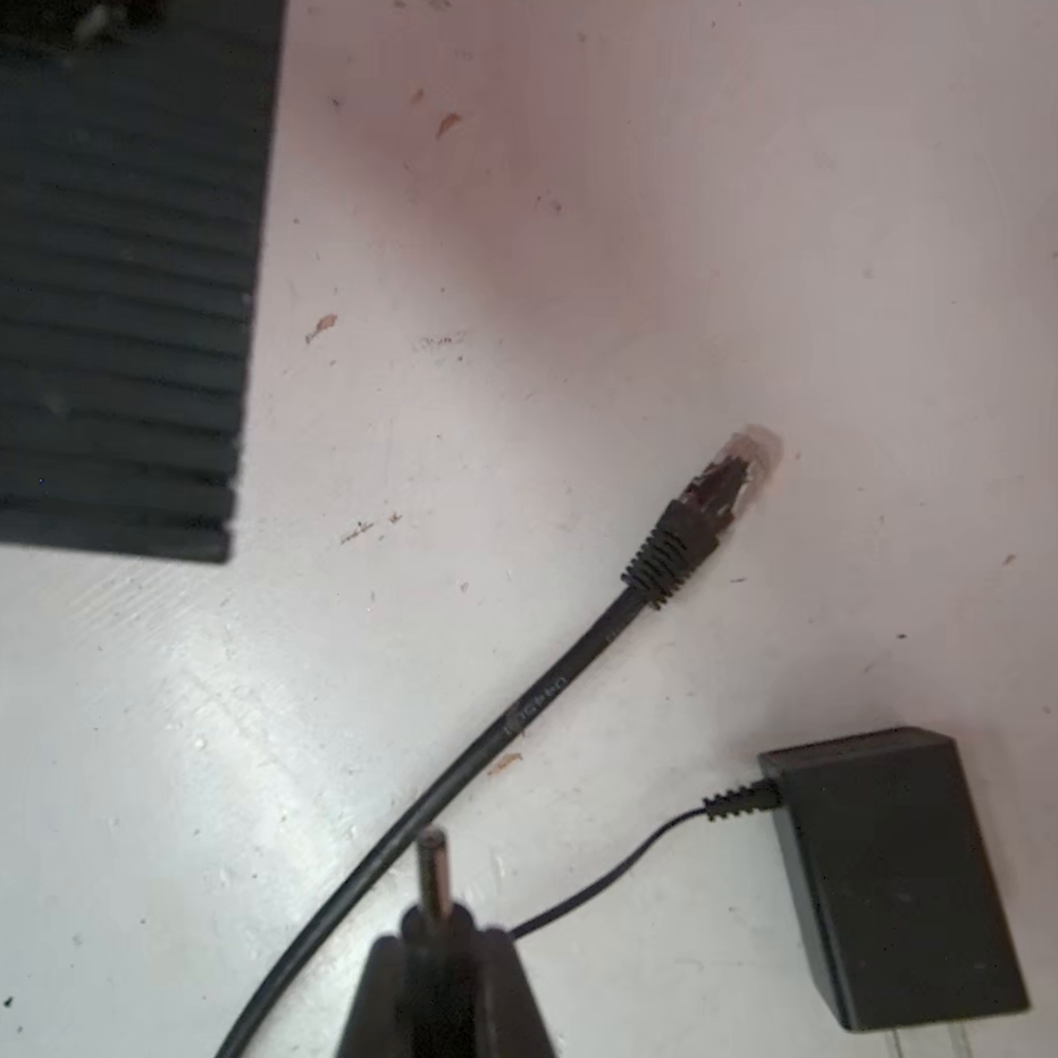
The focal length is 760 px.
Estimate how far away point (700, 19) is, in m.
0.203
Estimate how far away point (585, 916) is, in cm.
18.6
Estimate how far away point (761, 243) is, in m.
0.193
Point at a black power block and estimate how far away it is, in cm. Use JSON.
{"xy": [887, 861], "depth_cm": 15.2}
